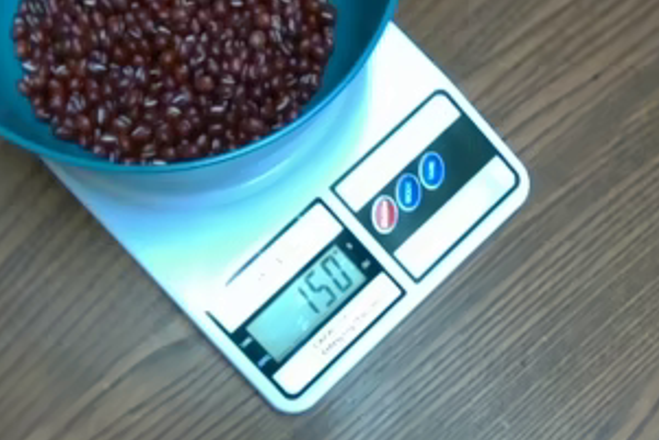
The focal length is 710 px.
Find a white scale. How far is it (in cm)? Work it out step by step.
Position in the image: (296, 241)
Edge pixels: (170, 294), (426, 55)
Size in the image = sqrt((426 - 170)^2 + (294 - 55)^2) = 350 px
True size ≈ 15.1 cm
Depth = focal length * true size / size in the image = 710 * 15.1 / 350 = 30.6 cm
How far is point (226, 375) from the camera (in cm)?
31.0
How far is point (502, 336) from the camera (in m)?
0.321
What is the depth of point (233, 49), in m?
0.269
